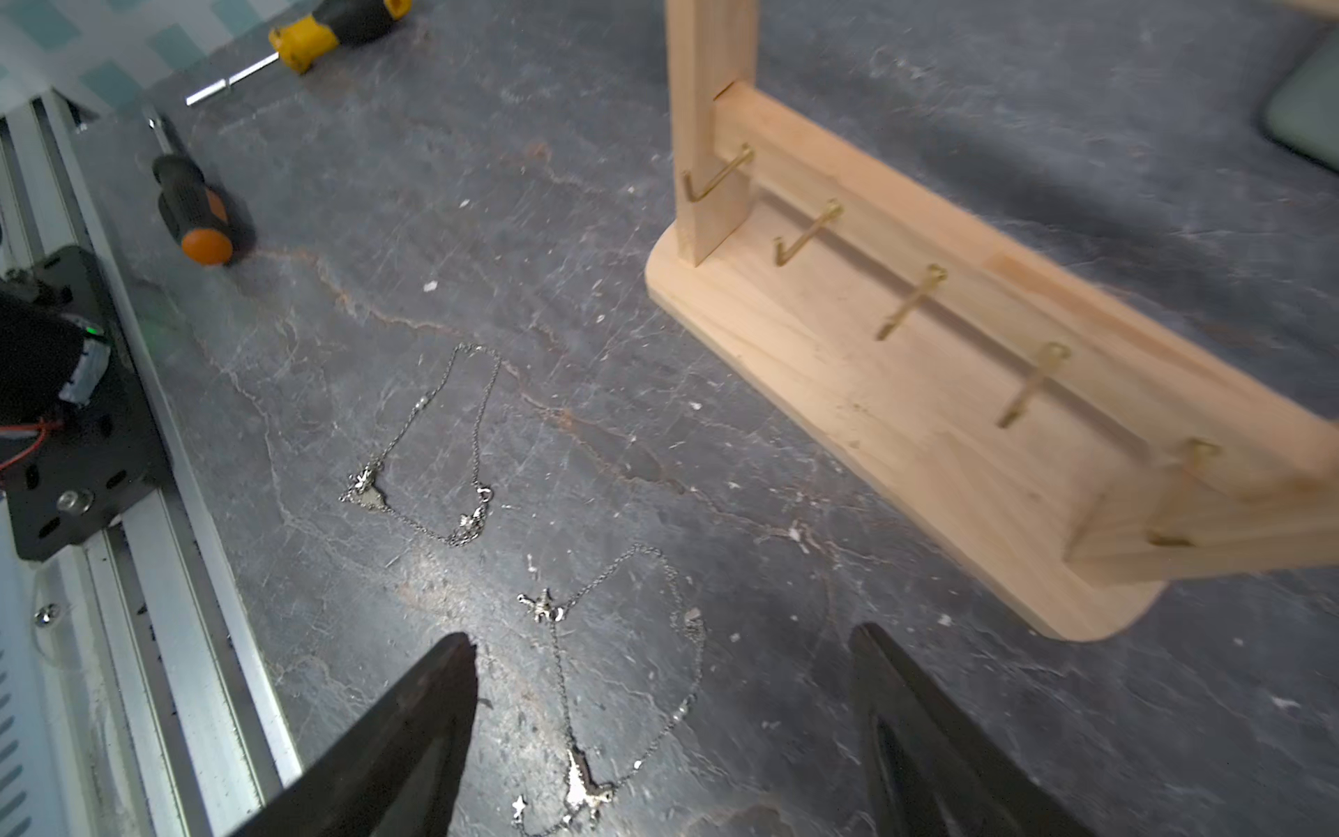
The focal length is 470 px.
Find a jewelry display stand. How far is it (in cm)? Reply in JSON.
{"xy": [1099, 466], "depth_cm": 20.0}
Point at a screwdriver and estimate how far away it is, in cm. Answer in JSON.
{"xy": [192, 210], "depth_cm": 28.5}
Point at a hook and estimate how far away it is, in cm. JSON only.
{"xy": [830, 216], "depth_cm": 17.1}
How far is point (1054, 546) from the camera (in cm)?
19.1
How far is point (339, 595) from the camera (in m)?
0.22
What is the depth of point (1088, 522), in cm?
19.1
